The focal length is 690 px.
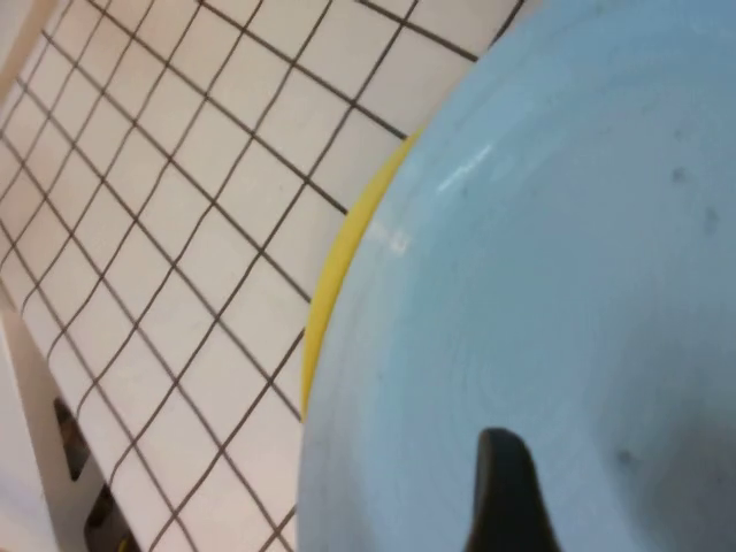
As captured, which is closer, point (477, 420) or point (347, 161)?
point (477, 420)

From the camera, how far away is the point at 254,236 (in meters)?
0.280

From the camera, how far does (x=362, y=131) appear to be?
0.257 metres

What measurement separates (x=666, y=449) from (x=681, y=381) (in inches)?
0.68

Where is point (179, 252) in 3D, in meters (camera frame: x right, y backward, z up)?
(-0.079, -0.307, 0.014)

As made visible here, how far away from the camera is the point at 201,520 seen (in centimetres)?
26.8

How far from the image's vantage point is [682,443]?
0.569 ft

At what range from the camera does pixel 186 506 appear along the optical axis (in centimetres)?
27.3

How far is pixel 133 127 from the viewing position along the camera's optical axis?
34.6cm

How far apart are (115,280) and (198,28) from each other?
4.93 inches

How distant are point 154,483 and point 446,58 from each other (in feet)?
0.662

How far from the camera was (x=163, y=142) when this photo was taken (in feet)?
1.077

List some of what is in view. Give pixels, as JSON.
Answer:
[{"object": "yellow plate", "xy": [339, 270]}]

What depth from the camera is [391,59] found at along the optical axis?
255mm

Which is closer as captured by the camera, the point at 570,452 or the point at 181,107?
the point at 570,452

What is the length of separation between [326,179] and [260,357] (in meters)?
0.072

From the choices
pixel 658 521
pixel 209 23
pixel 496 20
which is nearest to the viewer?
pixel 658 521

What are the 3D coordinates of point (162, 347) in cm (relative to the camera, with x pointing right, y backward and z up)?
(-8.5, -30.1, -2.8)
